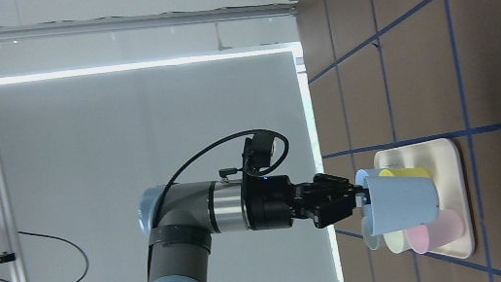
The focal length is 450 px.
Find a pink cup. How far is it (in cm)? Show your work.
Pixel: (425, 237)
Endpoints: (410, 243), (460, 218)
Apparent size = sqrt((460 - 410)^2 + (243 - 218)^2) = 56 px
True size: about 10.3 cm
Distance from the camera = focal length * true size / apparent size = 450 * 10.3 / 56 = 82.8 cm
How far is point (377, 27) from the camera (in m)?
1.004
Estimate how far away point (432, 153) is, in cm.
87.4
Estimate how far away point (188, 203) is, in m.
0.615
